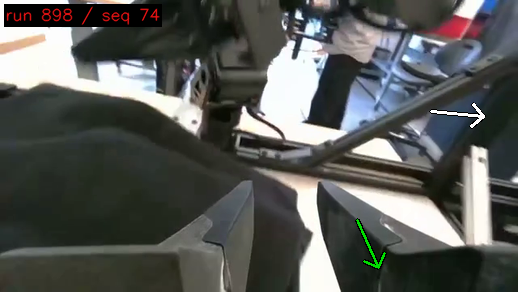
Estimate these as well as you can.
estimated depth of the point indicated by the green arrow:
60 mm
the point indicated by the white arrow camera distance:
352 mm
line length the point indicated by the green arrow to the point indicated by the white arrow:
406 mm
